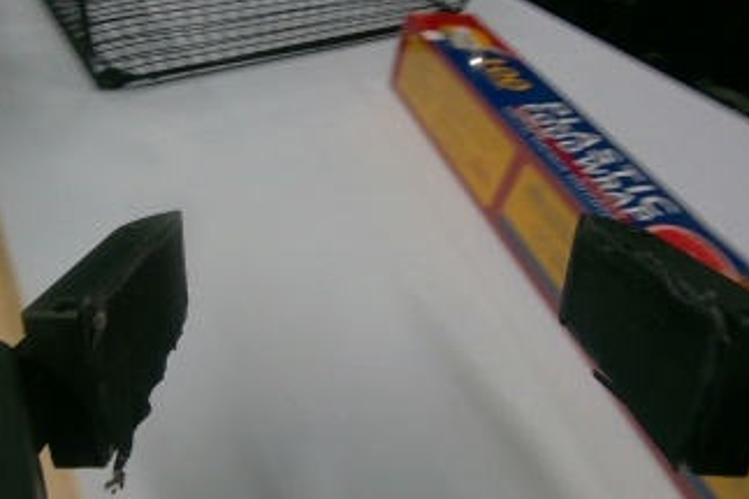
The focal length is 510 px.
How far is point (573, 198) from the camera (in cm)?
21.5
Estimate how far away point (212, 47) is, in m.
0.366
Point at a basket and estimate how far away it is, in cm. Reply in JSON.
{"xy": [172, 8], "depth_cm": 40.4}
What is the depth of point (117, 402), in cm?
6.9
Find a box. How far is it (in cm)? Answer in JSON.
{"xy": [543, 170], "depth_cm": 22.9}
